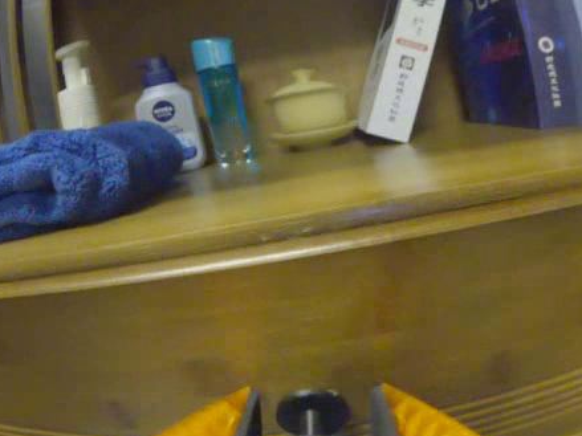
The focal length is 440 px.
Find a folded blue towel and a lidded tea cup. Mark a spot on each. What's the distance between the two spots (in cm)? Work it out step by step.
Folded blue towel: at (39, 182), depth ~ 19.1 cm
Lidded tea cup: at (310, 106), depth ~ 36.3 cm
Difference in the image plane ~ 16.7 cm
Depth difference = 36.3 - 19.1 = 17.2 cm
Straight-line distance = sqrt(difference in the image plane**2 + depth difference**2) = sqrt(16.7**2 + 17.2**2) = 24.0 cm
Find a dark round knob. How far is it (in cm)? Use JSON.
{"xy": [312, 414], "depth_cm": 14.0}
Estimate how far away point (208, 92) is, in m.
0.381
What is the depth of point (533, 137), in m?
0.241
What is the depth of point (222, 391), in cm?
14.6
